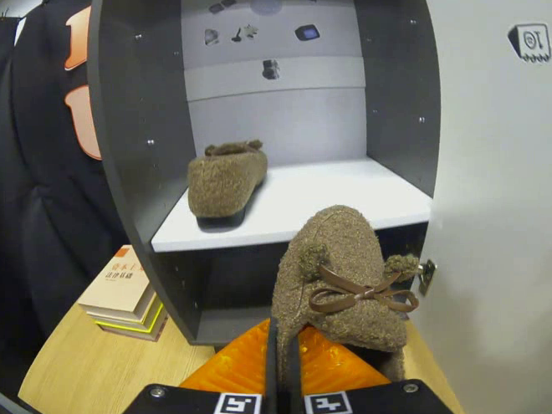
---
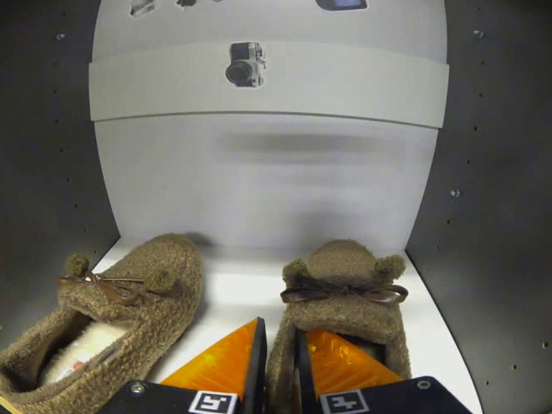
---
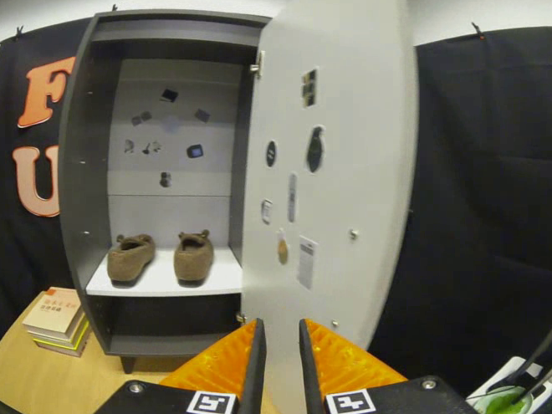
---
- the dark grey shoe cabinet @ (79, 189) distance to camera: 43.4 cm
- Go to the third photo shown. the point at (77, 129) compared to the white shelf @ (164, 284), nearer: the point at (77, 129)
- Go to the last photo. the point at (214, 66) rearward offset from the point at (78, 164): 27.3 cm
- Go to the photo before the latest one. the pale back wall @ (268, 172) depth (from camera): 25.2 cm
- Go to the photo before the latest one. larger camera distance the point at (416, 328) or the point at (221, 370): the point at (416, 328)
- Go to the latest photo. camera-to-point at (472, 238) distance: 77.3 cm
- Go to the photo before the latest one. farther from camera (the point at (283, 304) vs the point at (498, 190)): the point at (283, 304)
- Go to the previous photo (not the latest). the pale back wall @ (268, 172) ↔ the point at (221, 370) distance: 19.8 cm
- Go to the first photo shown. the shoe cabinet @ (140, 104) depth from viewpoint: 27.5 cm
